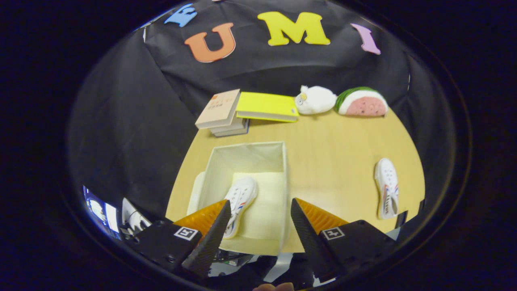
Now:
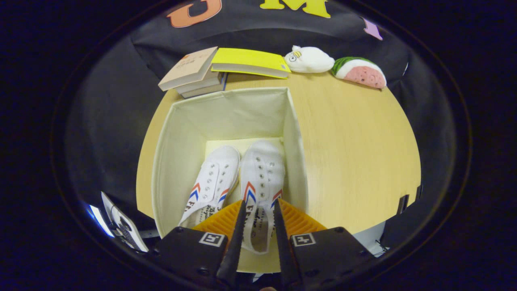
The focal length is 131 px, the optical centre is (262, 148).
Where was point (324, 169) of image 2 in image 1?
[319, 195]
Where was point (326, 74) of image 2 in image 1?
[330, 112]
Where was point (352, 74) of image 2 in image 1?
[352, 108]
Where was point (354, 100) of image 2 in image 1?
[354, 133]
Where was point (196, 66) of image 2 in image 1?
[225, 111]
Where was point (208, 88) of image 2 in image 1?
[235, 131]
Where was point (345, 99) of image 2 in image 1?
[345, 134]
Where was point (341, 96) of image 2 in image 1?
[342, 132]
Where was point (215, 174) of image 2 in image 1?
[238, 194]
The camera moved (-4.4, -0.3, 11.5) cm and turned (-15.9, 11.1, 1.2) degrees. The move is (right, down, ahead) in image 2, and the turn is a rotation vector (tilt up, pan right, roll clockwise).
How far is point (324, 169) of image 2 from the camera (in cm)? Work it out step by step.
Match in image 1: (319, 195)
Lens distortion: too large to triangulate
Depth by eye: about 27.3 cm
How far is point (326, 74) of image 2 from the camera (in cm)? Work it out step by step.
Match in image 1: (330, 112)
Lens distortion: too large to triangulate
Depth by eye: about 41.4 cm
